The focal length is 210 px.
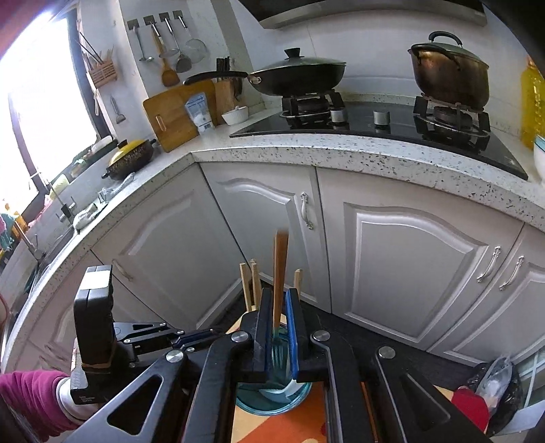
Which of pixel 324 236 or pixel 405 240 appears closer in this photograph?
pixel 405 240

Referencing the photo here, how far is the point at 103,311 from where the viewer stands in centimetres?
9.6

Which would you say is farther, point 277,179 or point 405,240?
point 277,179

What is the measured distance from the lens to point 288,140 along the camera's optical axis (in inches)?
15.89

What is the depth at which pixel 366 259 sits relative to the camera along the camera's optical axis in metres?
0.488

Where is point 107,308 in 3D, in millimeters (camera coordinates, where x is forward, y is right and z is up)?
(98, -108, -43)

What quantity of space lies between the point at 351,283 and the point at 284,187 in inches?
13.60

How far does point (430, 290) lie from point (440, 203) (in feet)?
0.814

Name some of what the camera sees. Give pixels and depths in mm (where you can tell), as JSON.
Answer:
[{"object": "dark lidded pot", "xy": [449, 73]}, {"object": "lidded black pan", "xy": [299, 73], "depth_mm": 419}, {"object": "gas hob", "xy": [371, 119]}, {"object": "wooden cutting board", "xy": [170, 118], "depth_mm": 718}, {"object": "speckled counter", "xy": [306, 150], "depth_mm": 359}]

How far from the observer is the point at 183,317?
799 millimetres

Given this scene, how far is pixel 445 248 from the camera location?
31.4 cm

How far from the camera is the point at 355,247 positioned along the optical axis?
0.486 meters

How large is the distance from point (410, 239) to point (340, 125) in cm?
28.0

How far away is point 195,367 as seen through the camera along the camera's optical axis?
63 millimetres

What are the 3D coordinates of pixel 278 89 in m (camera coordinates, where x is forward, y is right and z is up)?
(0.487, 0.010, 0.434)

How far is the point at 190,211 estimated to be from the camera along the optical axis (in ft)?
2.303

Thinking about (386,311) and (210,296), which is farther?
(210,296)

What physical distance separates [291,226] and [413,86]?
2.351ft
